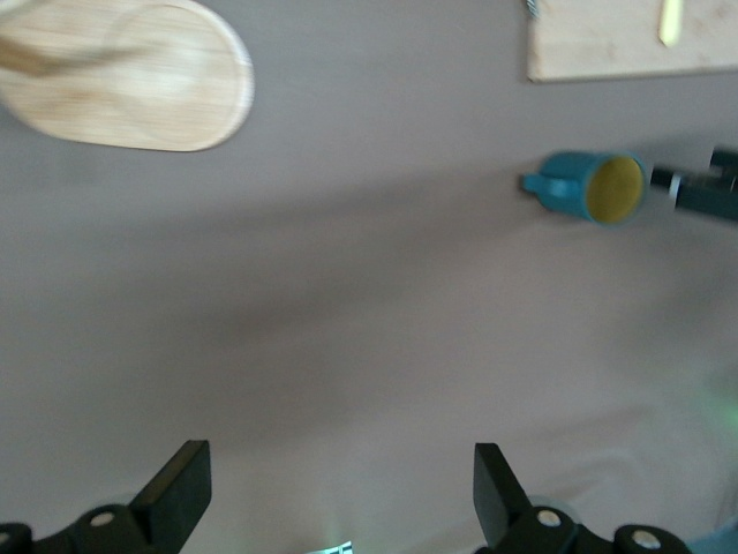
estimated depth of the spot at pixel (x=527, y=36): 50 cm.
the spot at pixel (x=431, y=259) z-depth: 55 cm.
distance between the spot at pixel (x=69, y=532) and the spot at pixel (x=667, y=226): 74 cm.
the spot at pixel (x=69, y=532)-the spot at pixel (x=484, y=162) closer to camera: The spot at pixel (x=69, y=532).
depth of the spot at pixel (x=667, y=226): 63 cm.
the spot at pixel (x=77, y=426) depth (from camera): 51 cm.
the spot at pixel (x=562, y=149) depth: 55 cm.
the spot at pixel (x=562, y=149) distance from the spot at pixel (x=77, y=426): 66 cm.
